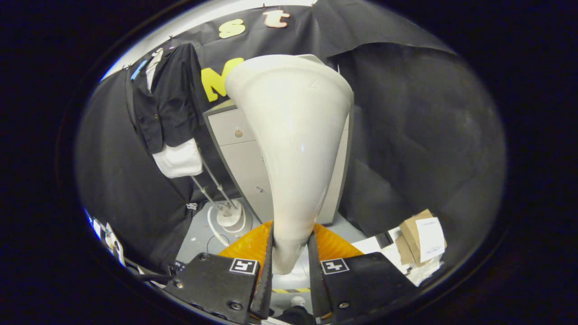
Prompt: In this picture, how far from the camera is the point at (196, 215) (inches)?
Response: 8.5in

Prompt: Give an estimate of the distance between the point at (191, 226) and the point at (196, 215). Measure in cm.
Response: 3.1cm

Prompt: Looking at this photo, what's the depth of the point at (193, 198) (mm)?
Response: 238mm

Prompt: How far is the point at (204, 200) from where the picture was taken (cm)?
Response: 25.2cm

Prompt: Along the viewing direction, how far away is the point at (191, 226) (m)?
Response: 0.190m

